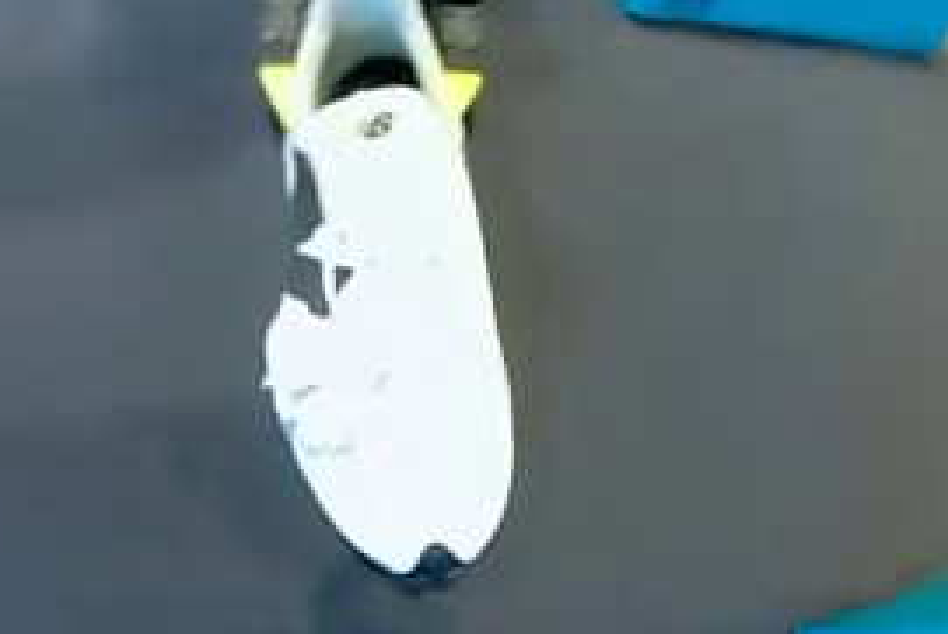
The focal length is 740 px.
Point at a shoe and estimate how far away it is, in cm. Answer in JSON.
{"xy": [386, 369], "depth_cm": 30.0}
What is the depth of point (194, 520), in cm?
35.4
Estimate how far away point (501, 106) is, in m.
0.42
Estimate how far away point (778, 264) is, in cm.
39.4
